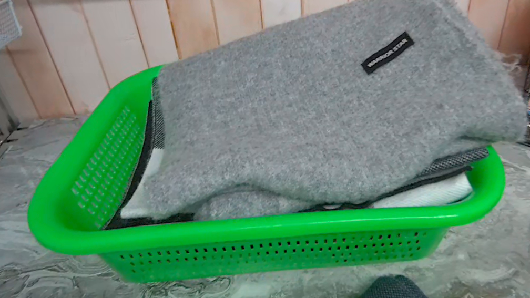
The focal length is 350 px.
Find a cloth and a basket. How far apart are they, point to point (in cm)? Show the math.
Cloth: at (304, 114), depth: about 30.6 cm
Basket: at (83, 186), depth: about 30.8 cm
Difference in the image plane: about 20.1 cm
Depth difference = 30.8 - 30.6 = 0.2 cm
Straight-line distance = sqrt(difference in the image plane^2 + depth difference^2) = sqrt(20.1^2 + 0.2^2) = 20.1 cm
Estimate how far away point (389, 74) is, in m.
0.307
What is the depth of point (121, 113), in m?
0.384
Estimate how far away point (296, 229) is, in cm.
23.7
